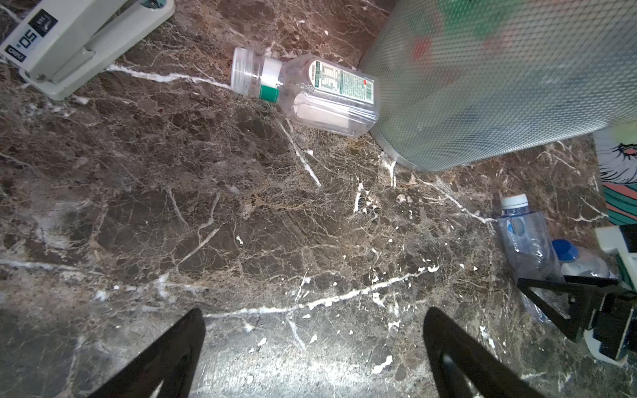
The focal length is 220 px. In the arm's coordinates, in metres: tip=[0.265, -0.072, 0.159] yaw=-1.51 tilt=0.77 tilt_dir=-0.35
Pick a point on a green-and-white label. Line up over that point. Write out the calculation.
Green-and-white label: at (342, 82)
Going straight down, the gripper lands at: (255, 278)
Gap right in the picture ≈ 0.072 m
Gap up in the picture ≈ 0.189 m
Picture right, in the arm's axes = (cos(yaw), sin(yaw)) = (cos(-1.51), sin(-1.51)) = (0.061, -0.998)
Picture up, in the arm's axes = (-sin(yaw), cos(yaw)) = (0.998, 0.061)
Move = gap right × picture right + gap up × picture up = 0.072 × (0.061, -0.998) + 0.189 × (0.998, 0.061) = (0.193, -0.060) m
Goal = tip + move = (0.265, -0.072) + (0.193, -0.060) = (0.458, -0.132) m
Distance to move = √(0.193² + (-0.060)²) = 0.202 m
Lined up to begin with (within 0.02 m)? 0.202 ≥ 0.02, so no
